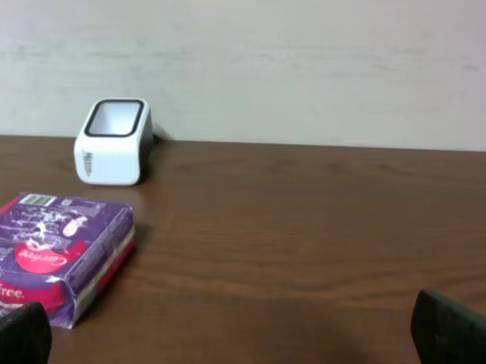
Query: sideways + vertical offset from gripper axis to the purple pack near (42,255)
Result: 14.2 cm left; 8.6 cm down
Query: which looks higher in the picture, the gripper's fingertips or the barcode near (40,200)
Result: the barcode near (40,200)
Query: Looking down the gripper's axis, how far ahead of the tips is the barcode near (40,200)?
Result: about 24.4 cm
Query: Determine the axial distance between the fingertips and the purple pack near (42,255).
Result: about 16.4 cm
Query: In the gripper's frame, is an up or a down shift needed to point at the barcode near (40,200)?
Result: down
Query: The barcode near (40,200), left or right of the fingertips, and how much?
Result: 18.0 cm left
